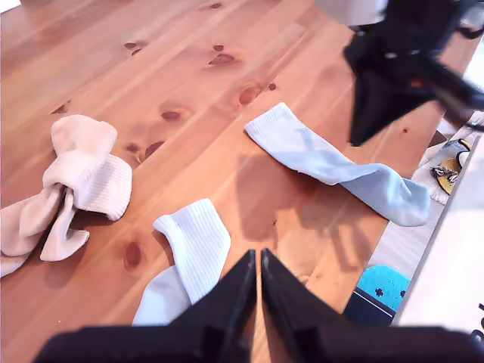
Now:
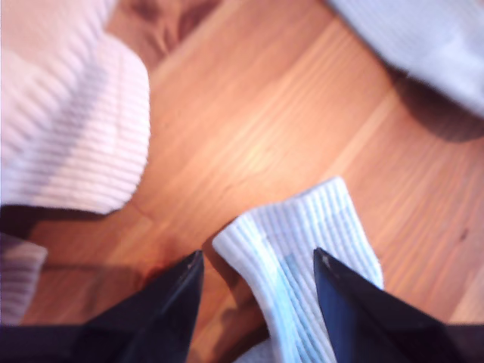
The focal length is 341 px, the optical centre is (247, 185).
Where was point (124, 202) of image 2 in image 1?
[120, 216]
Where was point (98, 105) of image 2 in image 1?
[111, 178]
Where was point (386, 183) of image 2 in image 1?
[235, 203]
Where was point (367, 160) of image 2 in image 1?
[226, 194]
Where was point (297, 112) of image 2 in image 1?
[194, 178]
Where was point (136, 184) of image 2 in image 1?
[125, 209]
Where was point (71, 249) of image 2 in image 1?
[98, 235]
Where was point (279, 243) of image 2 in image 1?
[181, 225]
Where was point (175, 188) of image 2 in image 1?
[141, 211]
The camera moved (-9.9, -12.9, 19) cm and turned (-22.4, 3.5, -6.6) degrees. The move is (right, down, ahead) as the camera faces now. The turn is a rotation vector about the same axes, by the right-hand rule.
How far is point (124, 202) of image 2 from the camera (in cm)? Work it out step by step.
In image 1: (120, 216)
Lens distortion: small
Without the rotation = (120, 216) rotated by (22.4, -3.5, 6.6) degrees = (93, 61)
Disparity in y = 61 - 202 = -141 px
Pixels from centre = 61 - 185 = -124 px
Depth = (focal length * move down - pixels from centre * move ahead) / disparity = (341 * (-12.9) - (-124) * 19) / (-141) = (-4398.9 - (-2356)) / (-141) = -2042.9 / (-141) = 14.5 cm
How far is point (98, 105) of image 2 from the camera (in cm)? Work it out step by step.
In image 1: (111, 178)
Lens distortion: small
Without the rotation = (111, 178) rotated by (22.4, -3.5, 6.6) degrees = (81, 14)
Disparity in y = 14 - 105 = -91 px
Pixels from centre = 14 - 185 = -171 px
Depth = (focal length * move down - pixels from centre * move ahead) / disparity = (341 * (-12.9) - (-171) * 19) / (-91) = (-4398.9 - (-3249)) / (-91) = -1149.9 / (-91) = 12.6 cm
